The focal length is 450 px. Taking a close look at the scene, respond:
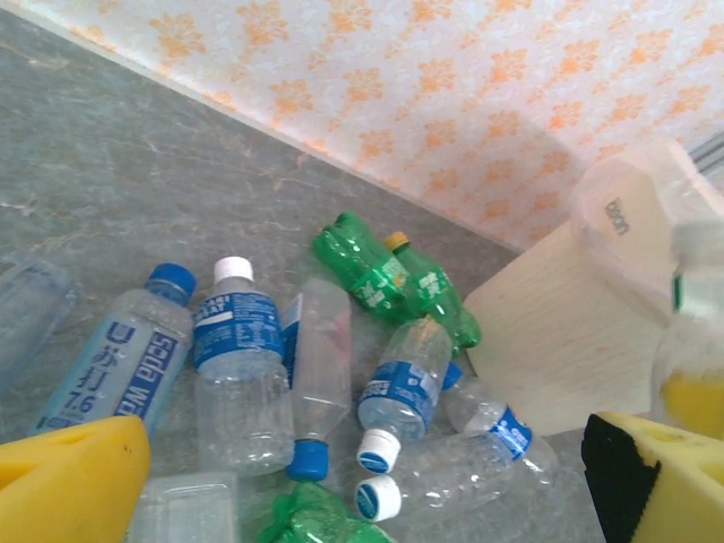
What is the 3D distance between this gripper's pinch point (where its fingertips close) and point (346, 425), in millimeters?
319

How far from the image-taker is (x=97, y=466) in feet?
0.26

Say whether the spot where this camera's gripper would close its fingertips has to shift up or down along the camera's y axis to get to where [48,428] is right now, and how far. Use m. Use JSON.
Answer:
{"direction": "down", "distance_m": 0.042}

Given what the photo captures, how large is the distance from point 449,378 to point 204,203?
30.4 centimetres

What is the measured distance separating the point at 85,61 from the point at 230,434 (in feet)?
1.28

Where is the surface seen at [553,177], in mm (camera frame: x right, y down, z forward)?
(338, -164, 758)

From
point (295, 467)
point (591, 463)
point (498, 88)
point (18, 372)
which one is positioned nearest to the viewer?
point (591, 463)

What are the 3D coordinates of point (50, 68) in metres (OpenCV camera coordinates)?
(-0.277, -0.185, 0.399)

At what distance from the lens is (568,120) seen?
0.66m

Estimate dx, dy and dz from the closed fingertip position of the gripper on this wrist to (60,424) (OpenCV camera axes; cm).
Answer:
(-14.8, 4.1, 12.6)

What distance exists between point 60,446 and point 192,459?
0.818 ft

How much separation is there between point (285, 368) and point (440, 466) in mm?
152

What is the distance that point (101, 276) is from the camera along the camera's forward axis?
12.92 inches

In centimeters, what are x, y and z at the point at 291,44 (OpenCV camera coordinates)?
(-7.5, -26.3, 51.0)

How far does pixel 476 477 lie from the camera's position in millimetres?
379

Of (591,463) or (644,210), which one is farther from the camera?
(644,210)

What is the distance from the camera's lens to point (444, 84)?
0.58m

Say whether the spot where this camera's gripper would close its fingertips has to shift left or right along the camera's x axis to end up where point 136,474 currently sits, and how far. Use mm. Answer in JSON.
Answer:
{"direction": "left", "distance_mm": 47}

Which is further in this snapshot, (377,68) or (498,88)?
(498,88)

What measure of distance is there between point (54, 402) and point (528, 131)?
0.67 m

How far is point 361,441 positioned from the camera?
39.5 centimetres

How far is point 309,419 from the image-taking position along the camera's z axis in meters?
0.33

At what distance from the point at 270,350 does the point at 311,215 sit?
0.797 feet

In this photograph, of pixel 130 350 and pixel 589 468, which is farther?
pixel 130 350

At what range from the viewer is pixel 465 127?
0.64m

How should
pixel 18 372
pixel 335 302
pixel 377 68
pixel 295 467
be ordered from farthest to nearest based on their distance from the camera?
pixel 377 68 → pixel 335 302 → pixel 295 467 → pixel 18 372

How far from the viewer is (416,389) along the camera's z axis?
0.38 meters
